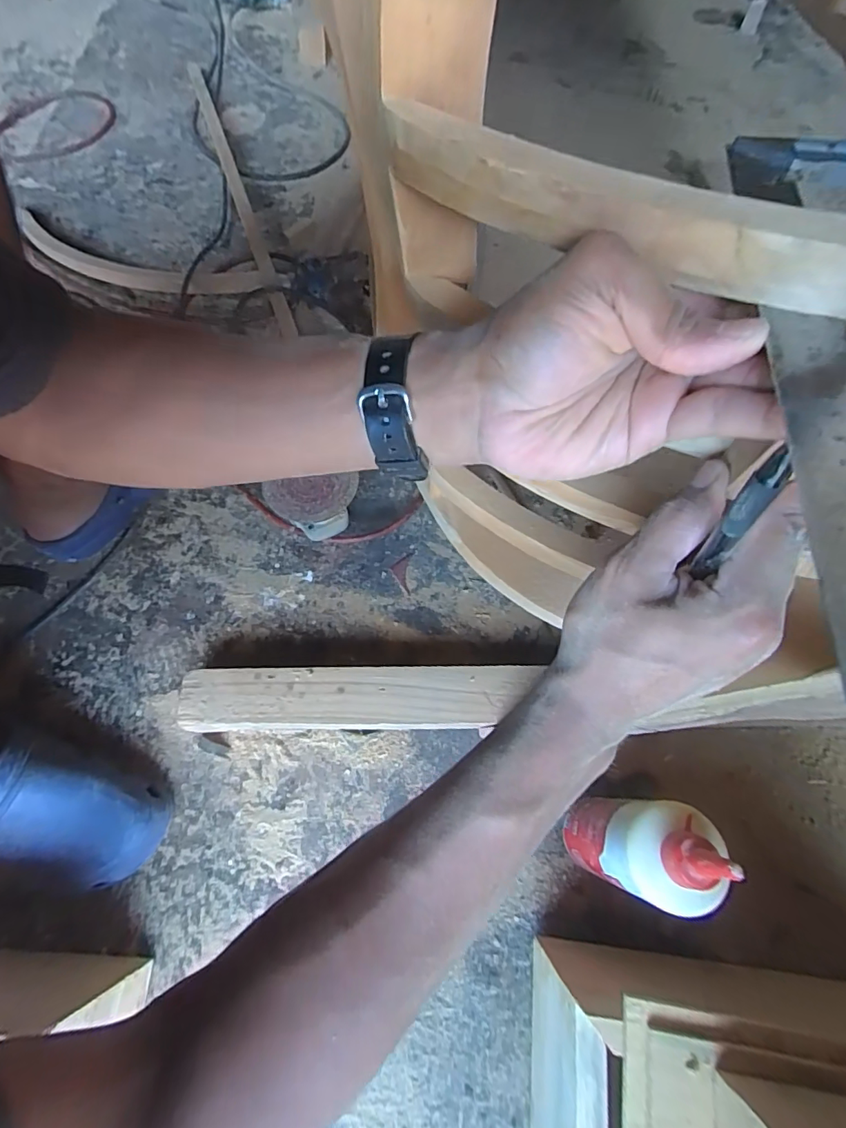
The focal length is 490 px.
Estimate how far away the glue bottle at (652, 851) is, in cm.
38.1
